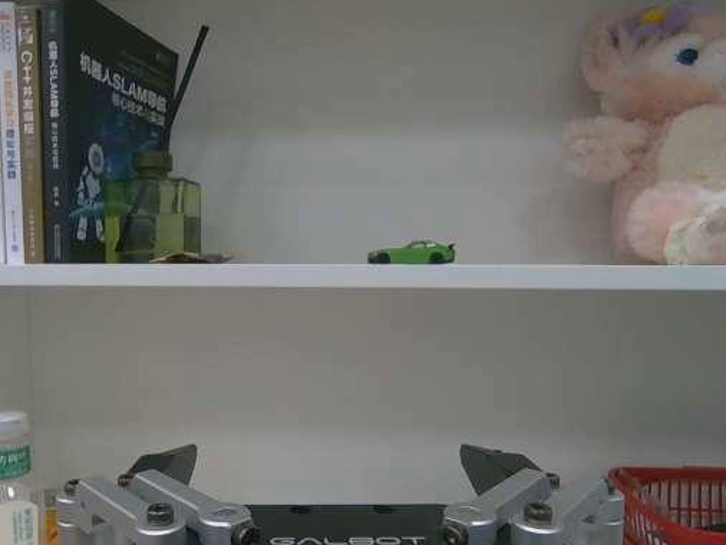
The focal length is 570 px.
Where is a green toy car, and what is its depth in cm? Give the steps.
Position in the image: (411, 253)
Opposite edges: (369, 253), (455, 253)
Size in the image = 455 - 369 = 86 px
Actual size ≈ 8.0 cm
Distance from the camera = focal length * actual size / size in the image = 570 * 8.0 / 86 = 53.0 cm
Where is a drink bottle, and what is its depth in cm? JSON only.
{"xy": [9, 525], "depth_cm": 51.7}
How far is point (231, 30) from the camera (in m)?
0.670
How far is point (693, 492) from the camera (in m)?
0.648
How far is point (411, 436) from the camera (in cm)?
69.2
